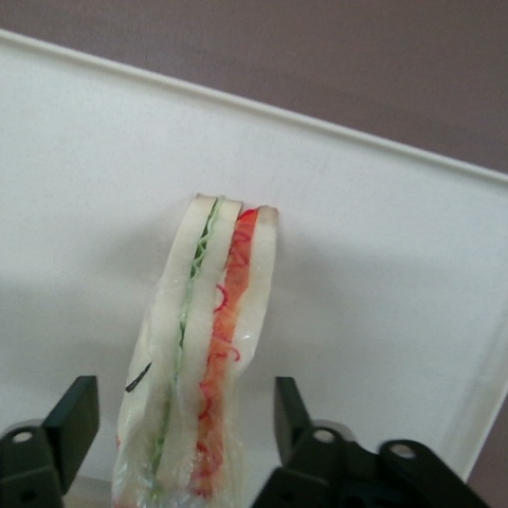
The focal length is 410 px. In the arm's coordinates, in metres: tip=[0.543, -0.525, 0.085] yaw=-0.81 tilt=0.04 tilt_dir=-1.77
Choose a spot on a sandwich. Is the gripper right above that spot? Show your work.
Sandwich: pixel (211, 339)
Where the gripper would land: (189, 373)
Gap right in the picture: about 0.010 m
Gap up in the picture: about 0.014 m
Picture right, in the arm's axes = (cos(yaw), sin(yaw)) = (cos(-0.81), sin(-0.81)) = (0.689, -0.724)
Picture up, in the arm's axes = (-sin(yaw), cos(yaw)) = (0.724, 0.689)
Move = gap right * picture right + gap up * picture up = 0.010 * (0.689, -0.724) + 0.014 * (0.724, 0.689) = (0.017, 0.002) m
New position = tip + move = (0.543, -0.525) + (0.017, 0.002) = (0.560, -0.523) m
Length of the move = sqrt(0.017^2 + 0.002^2) = 0.017 m
Lined up (within 0.02 m)? 0.017 < 0.02, so yes
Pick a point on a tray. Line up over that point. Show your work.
Tray: pixel (16, 212)
Where the gripper would land: (189, 373)
Gap right in the picture: about -0.096 m
Gap up in the picture: about 0.066 m
Picture right, in the arm's axes = (cos(yaw), sin(yaw)) = (cos(-0.81), sin(-0.81)) = (0.689, -0.724)
Picture up, in the arm's axes = (-sin(yaw), cos(yaw)) = (0.724, 0.689)
Move = gap right * picture right + gap up * picture up = -0.096 * (0.689, -0.724) + 0.066 * (0.724, 0.689) = (-0.018, 0.115) m
New position = tip + move = (0.543, -0.525) + (-0.018, 0.115) = (0.525, -0.410) m
Length of the move = sqrt((-0.018)^2 + 0.115^2) = 0.116 m
Lined up to begin with (within 0.02 m)? 0.116 >= 0.02, so no
